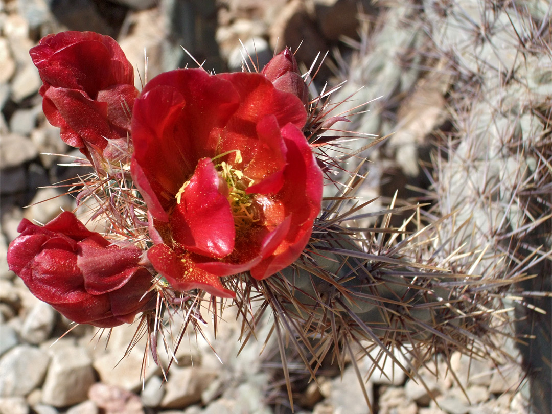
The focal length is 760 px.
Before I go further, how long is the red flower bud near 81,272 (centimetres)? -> about 3.6 centimetres
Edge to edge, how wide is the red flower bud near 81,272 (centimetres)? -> about 2.0 centimetres
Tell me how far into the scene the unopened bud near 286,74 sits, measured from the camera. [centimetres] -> about 19.2 centimetres
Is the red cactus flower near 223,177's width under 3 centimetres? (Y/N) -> N
